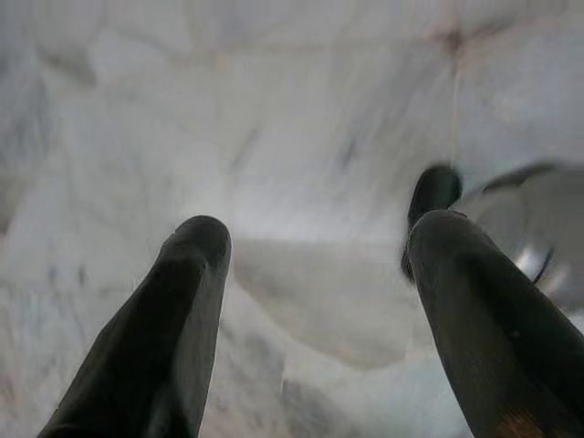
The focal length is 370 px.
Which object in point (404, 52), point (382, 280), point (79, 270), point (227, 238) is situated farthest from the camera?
point (79, 270)

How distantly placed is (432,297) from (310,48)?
54.7cm

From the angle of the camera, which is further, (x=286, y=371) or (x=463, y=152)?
(x=286, y=371)

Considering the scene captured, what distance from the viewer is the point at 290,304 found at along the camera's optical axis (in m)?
0.666

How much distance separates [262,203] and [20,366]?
0.747 m

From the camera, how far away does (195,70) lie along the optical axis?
60.1cm

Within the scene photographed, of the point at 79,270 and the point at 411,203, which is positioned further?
the point at 79,270

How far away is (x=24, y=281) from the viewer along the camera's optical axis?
0.817 m

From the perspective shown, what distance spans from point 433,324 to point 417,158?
20.37 inches

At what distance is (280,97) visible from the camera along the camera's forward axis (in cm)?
58.4

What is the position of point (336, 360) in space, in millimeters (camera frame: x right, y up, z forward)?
(79, -263, 673)

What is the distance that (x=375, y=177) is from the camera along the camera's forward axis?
1.924 feet

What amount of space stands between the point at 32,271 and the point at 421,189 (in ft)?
2.789

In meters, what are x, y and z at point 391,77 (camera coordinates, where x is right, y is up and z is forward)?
(0.147, 0.216, 0.548)

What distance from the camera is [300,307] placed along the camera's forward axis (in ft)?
2.179

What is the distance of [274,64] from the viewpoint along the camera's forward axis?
574 mm

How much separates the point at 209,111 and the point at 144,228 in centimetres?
26.9

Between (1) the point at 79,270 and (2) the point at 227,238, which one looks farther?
(1) the point at 79,270

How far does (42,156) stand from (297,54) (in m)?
0.616

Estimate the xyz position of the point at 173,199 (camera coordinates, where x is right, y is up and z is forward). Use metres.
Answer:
(-0.221, 0.037, 0.667)

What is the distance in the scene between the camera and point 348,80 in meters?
0.559

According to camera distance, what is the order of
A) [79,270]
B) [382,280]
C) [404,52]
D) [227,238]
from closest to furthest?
[227,238]
[404,52]
[382,280]
[79,270]

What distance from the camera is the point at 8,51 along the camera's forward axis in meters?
0.823
